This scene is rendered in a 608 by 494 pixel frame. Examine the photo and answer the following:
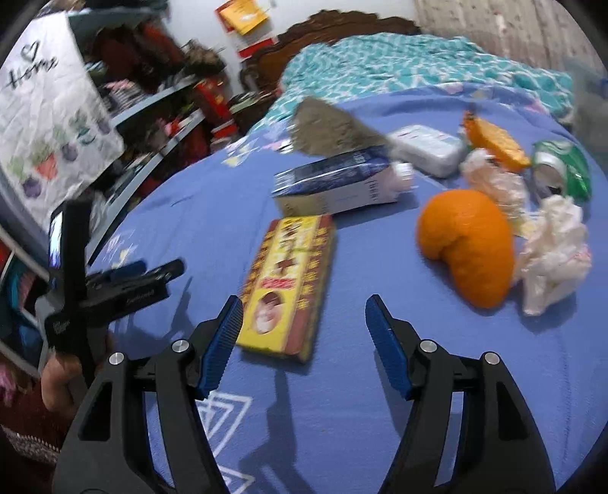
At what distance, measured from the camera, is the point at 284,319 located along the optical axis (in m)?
0.150

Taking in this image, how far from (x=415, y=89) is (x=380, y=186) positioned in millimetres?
447

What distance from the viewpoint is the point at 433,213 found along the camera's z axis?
0.146 metres

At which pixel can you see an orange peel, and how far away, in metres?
(471, 243), 0.116 metres

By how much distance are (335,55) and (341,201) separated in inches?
73.15

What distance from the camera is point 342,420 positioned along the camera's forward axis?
0.113 meters

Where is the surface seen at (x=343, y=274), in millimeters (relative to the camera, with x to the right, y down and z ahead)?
(32, 24, 188)

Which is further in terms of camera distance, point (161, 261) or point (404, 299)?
point (161, 261)

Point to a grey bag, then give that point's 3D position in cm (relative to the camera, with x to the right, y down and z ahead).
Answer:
(327, 129), at (2.3, -11.1, 20.5)

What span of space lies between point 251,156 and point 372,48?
1.735m

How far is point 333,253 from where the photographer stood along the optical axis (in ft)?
0.675

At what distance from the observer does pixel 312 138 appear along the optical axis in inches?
8.11

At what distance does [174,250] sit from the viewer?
305 mm

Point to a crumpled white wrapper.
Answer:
(551, 247)

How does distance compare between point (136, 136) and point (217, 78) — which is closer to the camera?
point (136, 136)

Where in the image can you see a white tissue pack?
[426, 148]

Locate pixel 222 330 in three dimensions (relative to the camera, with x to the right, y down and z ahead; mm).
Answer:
(-33, 34, 86)

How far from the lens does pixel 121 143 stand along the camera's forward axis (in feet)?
2.768

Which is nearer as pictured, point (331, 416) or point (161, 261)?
point (331, 416)

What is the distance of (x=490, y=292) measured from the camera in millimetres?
112

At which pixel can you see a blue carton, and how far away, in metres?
(334,186), 0.205 metres

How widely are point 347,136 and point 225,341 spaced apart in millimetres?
210

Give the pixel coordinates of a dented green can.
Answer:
[562,171]
